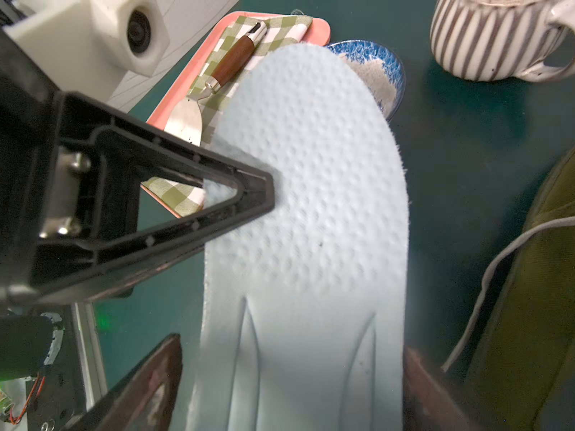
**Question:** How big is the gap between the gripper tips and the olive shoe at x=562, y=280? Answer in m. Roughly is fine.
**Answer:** 0.17 m

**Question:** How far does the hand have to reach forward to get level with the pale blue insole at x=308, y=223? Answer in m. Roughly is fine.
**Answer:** 0.02 m

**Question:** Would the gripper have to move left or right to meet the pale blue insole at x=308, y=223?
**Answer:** right

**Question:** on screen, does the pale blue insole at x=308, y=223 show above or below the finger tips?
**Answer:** above

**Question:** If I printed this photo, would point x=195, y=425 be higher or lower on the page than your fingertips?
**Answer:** lower

